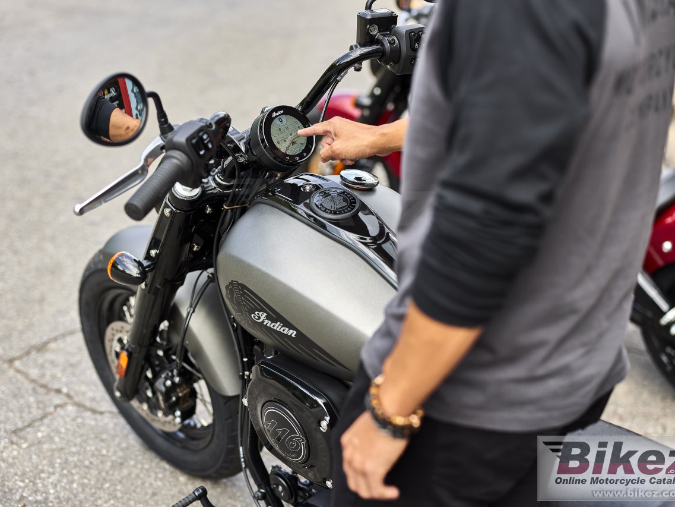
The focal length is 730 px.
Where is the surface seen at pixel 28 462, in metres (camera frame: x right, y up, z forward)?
(-1.02, -0.69, 2.41)

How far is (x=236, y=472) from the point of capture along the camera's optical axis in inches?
87.0

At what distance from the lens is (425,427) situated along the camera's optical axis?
3.49 ft

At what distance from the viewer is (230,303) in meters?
1.64

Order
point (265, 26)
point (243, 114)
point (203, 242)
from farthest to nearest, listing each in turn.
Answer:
1. point (265, 26)
2. point (243, 114)
3. point (203, 242)

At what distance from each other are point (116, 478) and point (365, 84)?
448cm

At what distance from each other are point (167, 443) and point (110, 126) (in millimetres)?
1260

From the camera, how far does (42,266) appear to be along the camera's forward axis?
3.56 meters

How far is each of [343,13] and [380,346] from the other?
788cm

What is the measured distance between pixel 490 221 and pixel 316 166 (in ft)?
10.8

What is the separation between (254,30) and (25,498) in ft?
19.9

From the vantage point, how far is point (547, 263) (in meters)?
0.95

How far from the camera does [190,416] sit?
88.4 inches

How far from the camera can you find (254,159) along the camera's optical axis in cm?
161

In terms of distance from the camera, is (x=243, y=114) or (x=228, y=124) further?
(x=243, y=114)

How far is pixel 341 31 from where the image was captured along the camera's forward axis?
764 centimetres

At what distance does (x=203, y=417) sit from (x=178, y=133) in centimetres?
155

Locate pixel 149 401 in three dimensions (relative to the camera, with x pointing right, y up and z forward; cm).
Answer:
(-58, -46, 225)

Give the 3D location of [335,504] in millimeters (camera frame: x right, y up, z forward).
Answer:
(-4, -420, 1223)

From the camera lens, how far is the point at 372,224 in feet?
5.14

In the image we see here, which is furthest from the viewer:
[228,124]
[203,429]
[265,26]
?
[265,26]
